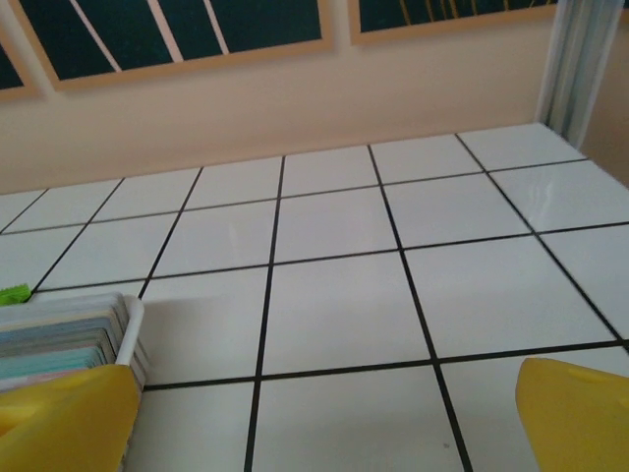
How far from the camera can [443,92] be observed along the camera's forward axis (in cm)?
44.7

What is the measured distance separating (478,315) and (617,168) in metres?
0.243

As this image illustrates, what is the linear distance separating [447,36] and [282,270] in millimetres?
324

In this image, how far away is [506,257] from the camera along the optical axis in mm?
271

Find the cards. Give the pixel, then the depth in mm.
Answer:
[54, 339], 189 mm

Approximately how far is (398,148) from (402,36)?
12.2cm

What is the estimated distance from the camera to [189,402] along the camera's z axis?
214 millimetres

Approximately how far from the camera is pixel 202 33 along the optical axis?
423mm

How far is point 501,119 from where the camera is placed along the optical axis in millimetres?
459

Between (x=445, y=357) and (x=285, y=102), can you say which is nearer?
(x=445, y=357)

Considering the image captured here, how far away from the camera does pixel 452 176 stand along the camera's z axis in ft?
1.210

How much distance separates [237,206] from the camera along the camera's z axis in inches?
14.91

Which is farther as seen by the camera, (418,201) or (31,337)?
(418,201)

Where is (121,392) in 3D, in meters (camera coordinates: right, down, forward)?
(-0.044, 0.035, 0.088)

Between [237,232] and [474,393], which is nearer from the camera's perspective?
[474,393]

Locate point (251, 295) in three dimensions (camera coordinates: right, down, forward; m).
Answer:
(-0.045, 0.039, 0.276)

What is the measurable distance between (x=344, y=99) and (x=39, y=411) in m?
0.440

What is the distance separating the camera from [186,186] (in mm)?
430
